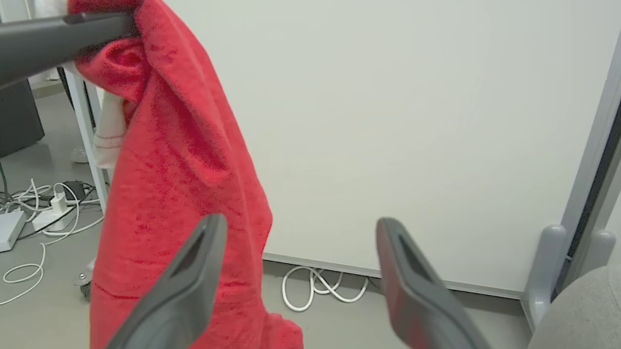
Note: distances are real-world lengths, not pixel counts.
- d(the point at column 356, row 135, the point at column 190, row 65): 599 millimetres
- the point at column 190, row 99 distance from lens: 146 millimetres
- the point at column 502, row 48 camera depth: 615 millimetres
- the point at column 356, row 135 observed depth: 731 millimetres
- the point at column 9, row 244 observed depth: 1058 millimetres
